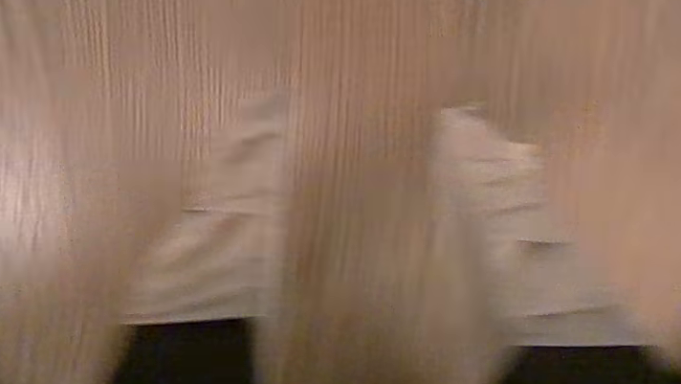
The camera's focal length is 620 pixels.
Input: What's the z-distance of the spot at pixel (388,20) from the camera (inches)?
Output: around 17 in
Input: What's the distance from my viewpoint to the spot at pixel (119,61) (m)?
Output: around 0.32 m
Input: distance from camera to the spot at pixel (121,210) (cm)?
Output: around 37 cm
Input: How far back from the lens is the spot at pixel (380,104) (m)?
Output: around 0.47 m
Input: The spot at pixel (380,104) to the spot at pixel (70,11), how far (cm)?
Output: around 24 cm
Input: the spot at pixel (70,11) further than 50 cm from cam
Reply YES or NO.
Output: NO
